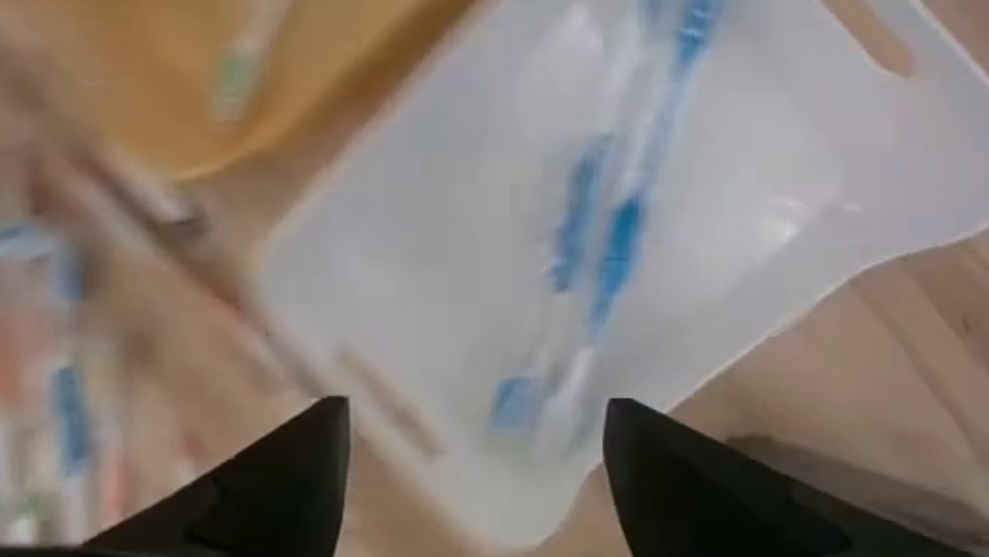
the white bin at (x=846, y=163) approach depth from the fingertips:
142 mm
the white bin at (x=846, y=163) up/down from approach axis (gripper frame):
Up by 28 mm
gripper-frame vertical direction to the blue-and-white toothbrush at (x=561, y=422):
Down
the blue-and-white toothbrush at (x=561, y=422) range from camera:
282 mm
